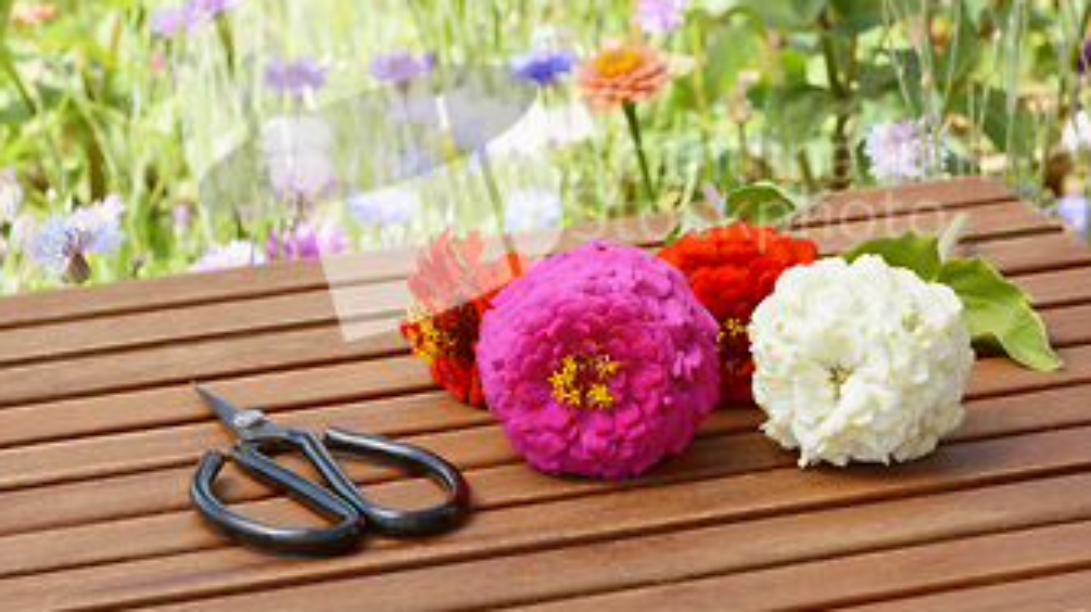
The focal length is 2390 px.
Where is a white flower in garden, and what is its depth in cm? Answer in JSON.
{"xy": [858, 362], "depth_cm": 79.4}
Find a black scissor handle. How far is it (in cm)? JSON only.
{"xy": [284, 486], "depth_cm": 80.5}
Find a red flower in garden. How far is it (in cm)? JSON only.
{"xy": [737, 288], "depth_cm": 85.0}
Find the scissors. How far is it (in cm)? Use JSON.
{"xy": [314, 493], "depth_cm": 79.2}
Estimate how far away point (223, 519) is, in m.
0.780
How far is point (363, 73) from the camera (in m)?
1.024
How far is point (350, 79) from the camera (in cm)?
102.3
